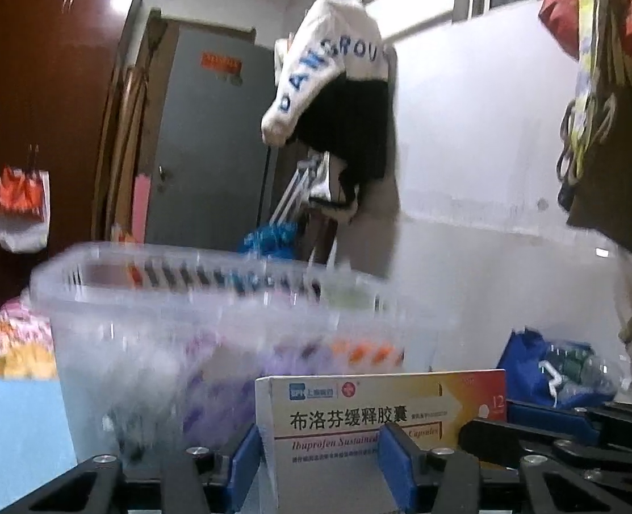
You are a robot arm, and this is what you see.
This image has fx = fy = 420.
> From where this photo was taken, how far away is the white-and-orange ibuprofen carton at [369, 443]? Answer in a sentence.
In this image, the depth of the white-and-orange ibuprofen carton at [369, 443] is roughly 15cm.
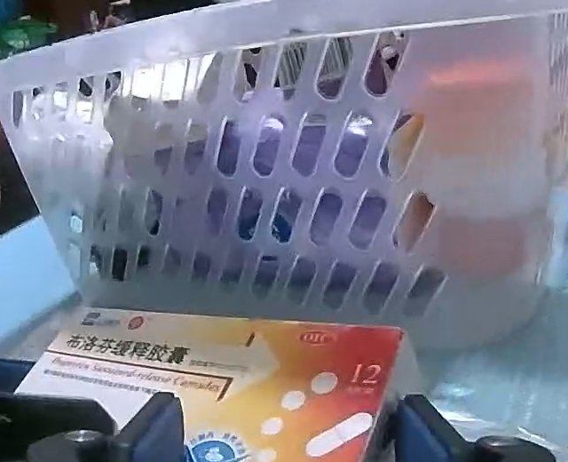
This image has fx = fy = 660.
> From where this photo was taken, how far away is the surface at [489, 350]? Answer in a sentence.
In this image, the depth of the surface at [489, 350] is roughly 23cm.
